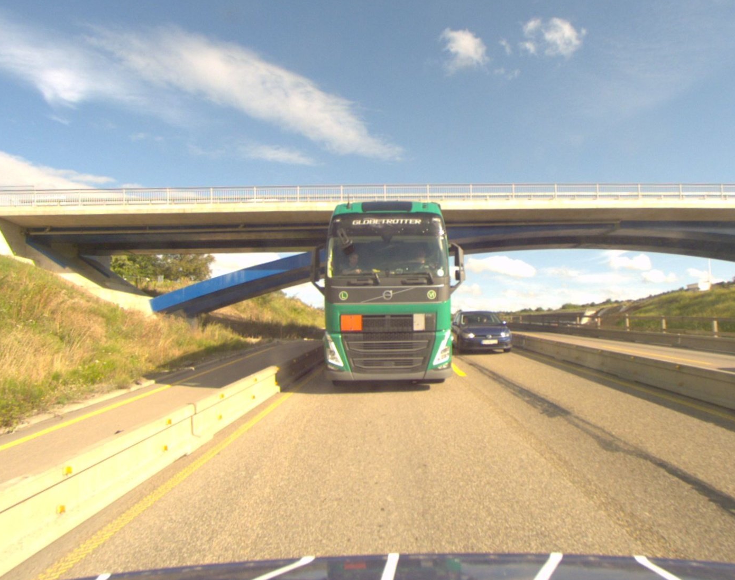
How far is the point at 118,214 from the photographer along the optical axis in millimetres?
28215

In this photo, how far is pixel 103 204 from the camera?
29.2m

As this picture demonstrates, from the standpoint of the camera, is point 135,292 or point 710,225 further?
point 135,292

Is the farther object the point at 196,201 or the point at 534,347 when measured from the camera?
the point at 196,201

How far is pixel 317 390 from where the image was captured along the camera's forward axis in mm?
10208

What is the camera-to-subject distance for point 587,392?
8707mm

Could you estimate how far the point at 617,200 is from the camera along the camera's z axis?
2733 cm

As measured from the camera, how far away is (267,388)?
8855mm

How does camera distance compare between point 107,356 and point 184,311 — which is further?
point 184,311

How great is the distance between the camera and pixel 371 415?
24.7ft

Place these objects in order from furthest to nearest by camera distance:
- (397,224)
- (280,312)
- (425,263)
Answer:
(280,312), (425,263), (397,224)

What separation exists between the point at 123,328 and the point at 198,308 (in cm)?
1612

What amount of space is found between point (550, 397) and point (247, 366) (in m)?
9.96

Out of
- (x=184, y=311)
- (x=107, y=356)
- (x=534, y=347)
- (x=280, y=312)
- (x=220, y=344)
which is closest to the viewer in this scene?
(x=107, y=356)

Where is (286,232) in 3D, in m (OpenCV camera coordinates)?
(-4.88, -3.49, 30.41)

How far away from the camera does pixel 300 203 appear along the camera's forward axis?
2795 cm

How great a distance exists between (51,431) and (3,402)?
49.0 inches

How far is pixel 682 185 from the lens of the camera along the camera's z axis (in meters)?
27.4

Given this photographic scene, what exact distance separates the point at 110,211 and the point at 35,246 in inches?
260

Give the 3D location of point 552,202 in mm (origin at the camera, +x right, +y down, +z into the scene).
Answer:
(10740, -5010, 27417)

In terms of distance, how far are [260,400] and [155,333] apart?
11.2 m

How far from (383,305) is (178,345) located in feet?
36.1

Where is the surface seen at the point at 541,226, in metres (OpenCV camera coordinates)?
(11.06, -3.93, 29.85)
